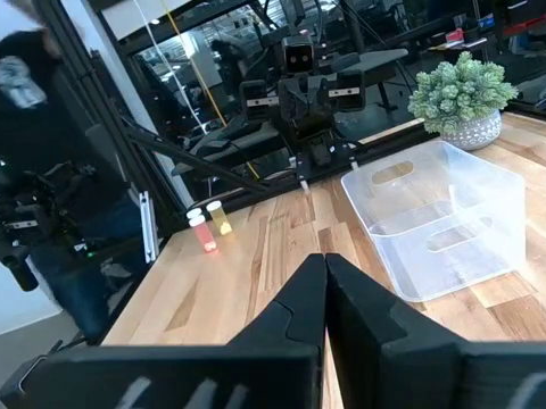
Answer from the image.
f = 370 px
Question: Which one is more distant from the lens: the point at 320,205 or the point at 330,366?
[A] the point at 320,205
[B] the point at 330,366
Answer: A

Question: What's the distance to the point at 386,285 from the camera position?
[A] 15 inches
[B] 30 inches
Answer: A

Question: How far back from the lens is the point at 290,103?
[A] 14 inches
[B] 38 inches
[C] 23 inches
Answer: C

